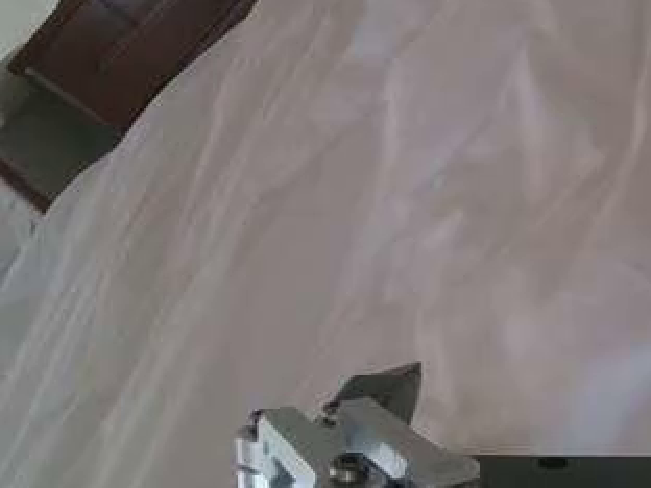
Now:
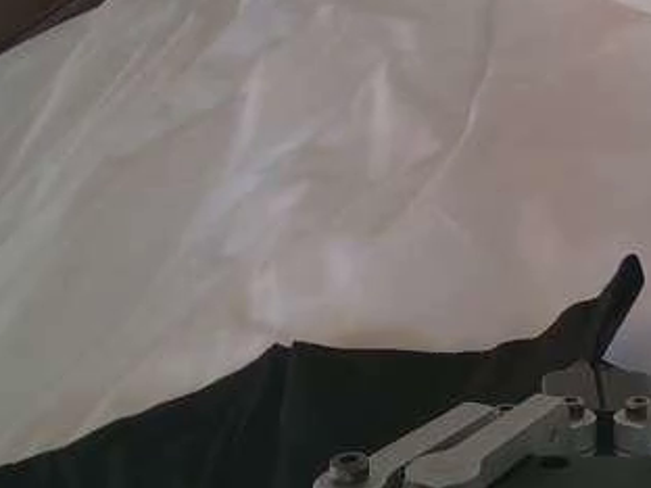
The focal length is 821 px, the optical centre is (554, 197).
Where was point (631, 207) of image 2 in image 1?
out of view
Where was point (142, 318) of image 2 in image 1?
[314, 384]
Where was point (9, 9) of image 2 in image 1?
[181, 28]
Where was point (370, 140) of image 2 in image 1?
[522, 151]
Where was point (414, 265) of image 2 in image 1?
[598, 336]
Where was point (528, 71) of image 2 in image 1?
out of view
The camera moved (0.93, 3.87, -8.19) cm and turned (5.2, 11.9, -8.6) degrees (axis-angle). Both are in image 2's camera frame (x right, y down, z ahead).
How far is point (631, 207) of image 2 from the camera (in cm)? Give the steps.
Same point in image 1: out of view, so can't triangulate
Depth by eye ≈ 31.6 cm
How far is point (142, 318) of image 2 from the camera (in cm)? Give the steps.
Same point in image 1: (314, 384)
Lens distortion: small
With the camera's turn undone = (314, 384) rotated by (-5.2, -11.9, 8.6) degrees = (70, 429)
Shift in y = 429 - 318 = 111 px
Pixels from centre = 429 - 197 = 232 px
Depth = (focal length · move down - pixels from centre · move ahead) / shift = (821 · 3.87 - 232 · (-8.19)) / 111 = (3177.27 - (-1900.08)) / 111 = 5077.35 / 111 = 45.7 cm
